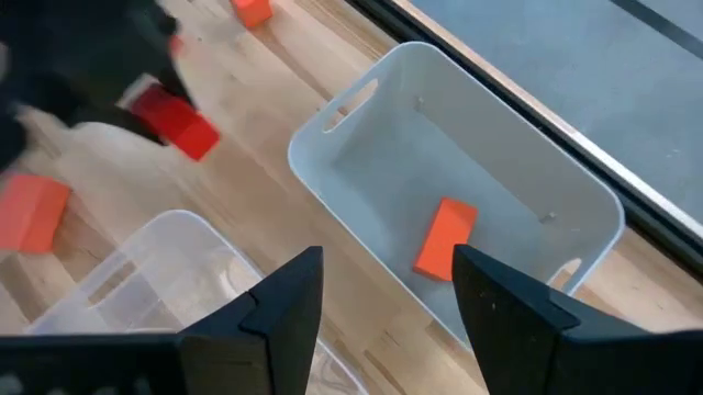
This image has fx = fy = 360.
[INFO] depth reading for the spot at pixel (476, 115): 274 mm
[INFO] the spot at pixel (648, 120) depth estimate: 1272 mm
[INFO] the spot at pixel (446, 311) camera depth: 285 mm
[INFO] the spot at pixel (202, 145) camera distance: 260 mm
